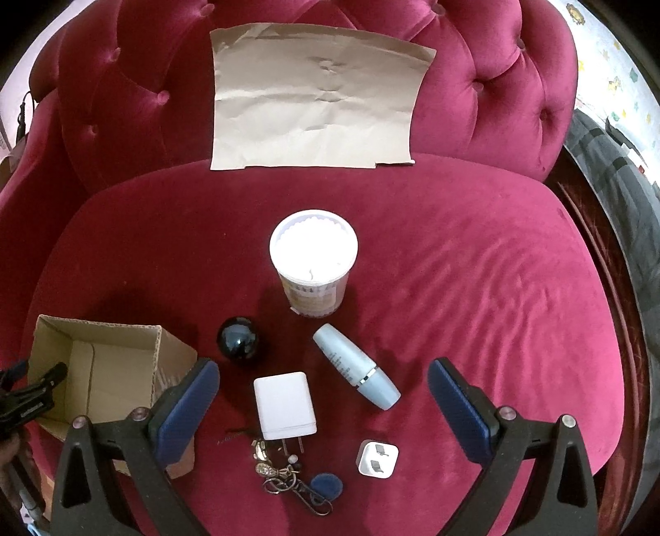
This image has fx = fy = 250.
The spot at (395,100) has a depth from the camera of 11.8 inches.
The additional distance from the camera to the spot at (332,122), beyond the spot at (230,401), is 5.2 inches.
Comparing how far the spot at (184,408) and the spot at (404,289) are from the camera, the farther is the spot at (404,289).
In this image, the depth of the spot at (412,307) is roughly 9.3 inches.
